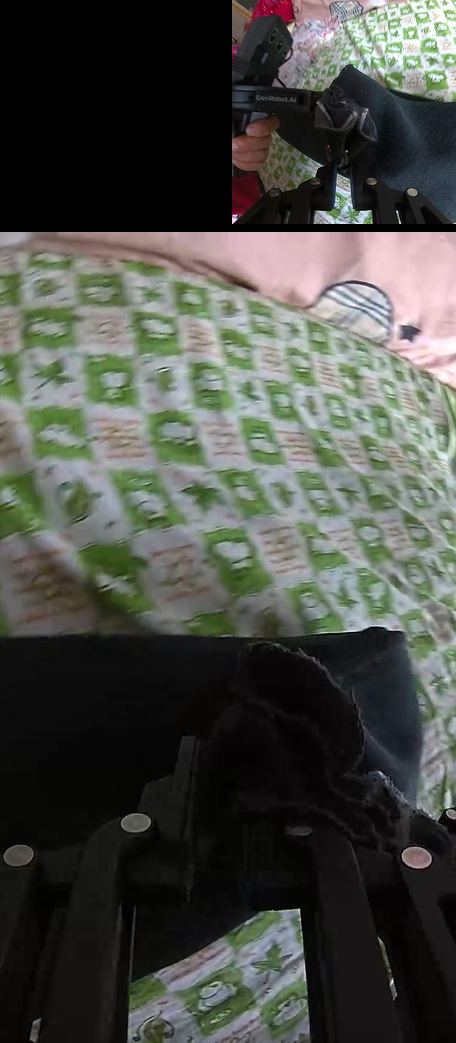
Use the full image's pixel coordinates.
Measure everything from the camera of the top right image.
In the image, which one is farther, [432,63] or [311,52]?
[311,52]

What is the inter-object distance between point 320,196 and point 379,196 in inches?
1.39

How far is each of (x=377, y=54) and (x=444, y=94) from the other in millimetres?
178

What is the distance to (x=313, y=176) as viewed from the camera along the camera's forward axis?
0.755ft

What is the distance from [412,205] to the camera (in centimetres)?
5.1

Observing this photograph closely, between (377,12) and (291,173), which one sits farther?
(377,12)

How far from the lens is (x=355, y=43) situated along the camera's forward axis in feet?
1.099

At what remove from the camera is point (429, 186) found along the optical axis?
0.103 meters

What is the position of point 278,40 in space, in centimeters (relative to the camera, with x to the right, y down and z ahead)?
(-7.6, -8.6, 12.7)

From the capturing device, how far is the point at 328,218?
0.163 m

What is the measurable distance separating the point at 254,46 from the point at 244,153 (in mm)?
117

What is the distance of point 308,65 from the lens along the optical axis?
1.589 ft

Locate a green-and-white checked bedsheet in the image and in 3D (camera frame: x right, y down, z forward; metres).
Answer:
(441, 43), at (0.196, -0.143, 0.188)

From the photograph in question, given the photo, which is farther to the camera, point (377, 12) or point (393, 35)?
point (377, 12)

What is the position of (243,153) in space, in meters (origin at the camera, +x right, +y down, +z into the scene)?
(-0.118, 0.046, 0.117)

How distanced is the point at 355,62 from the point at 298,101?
258 millimetres

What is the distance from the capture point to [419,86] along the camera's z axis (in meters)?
0.188

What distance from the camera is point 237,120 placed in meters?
0.109
